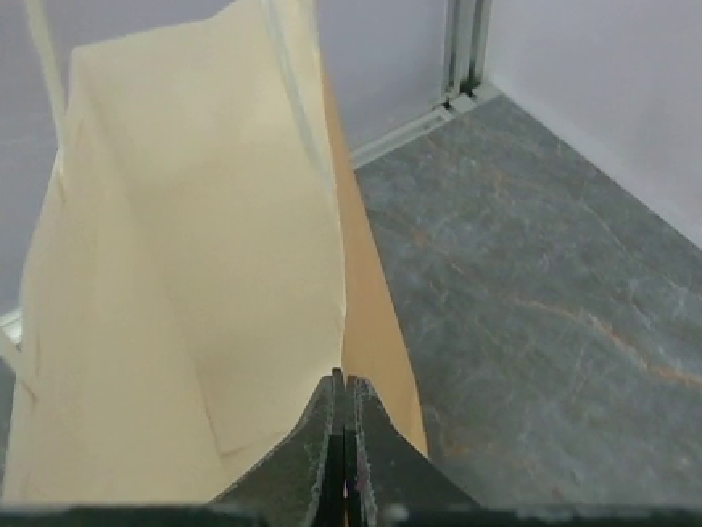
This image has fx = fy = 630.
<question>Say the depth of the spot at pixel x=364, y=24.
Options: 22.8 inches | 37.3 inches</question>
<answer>22.8 inches</answer>
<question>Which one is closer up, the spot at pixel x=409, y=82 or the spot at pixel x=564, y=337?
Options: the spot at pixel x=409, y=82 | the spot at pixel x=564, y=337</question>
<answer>the spot at pixel x=564, y=337</answer>
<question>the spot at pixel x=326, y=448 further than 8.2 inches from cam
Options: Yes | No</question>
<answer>No</answer>
